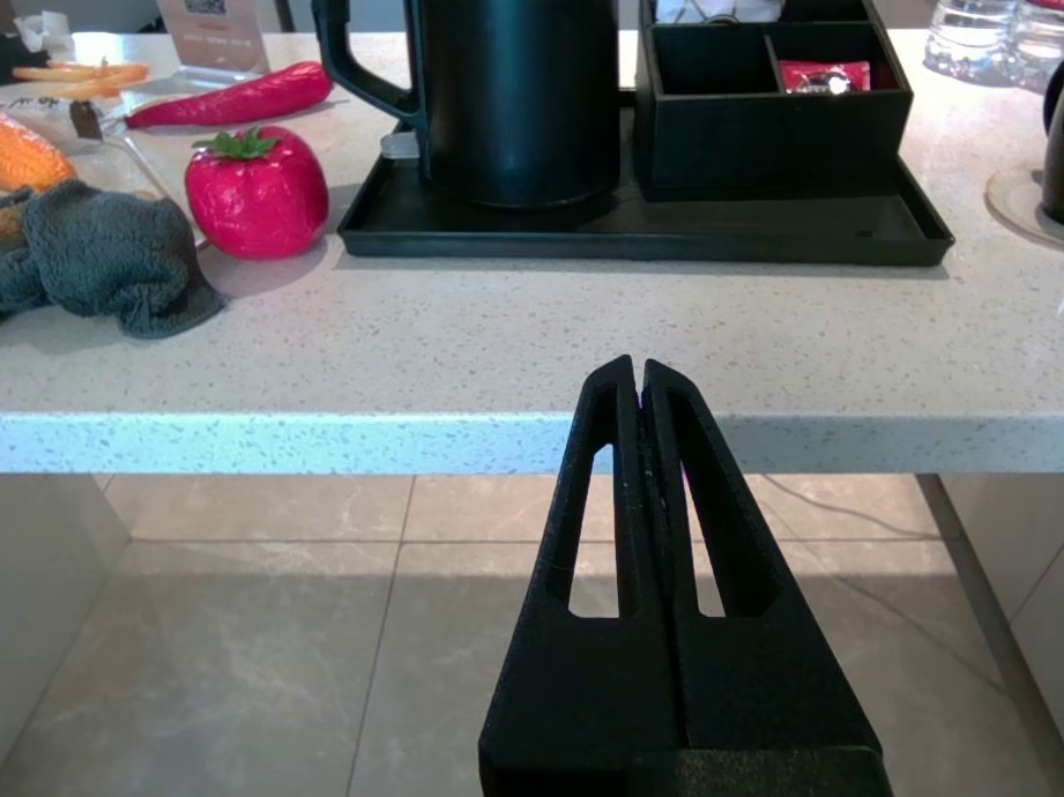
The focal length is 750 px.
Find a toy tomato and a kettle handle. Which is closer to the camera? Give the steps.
Toy tomato: pixel (252, 180), depth: about 40.0 cm
Kettle handle: pixel (395, 99), depth: about 47.9 cm
Depths: 40.0 < 47.9
Closer to the camera: toy tomato
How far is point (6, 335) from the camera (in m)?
0.388
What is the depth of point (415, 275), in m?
0.431
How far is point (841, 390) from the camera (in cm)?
35.4
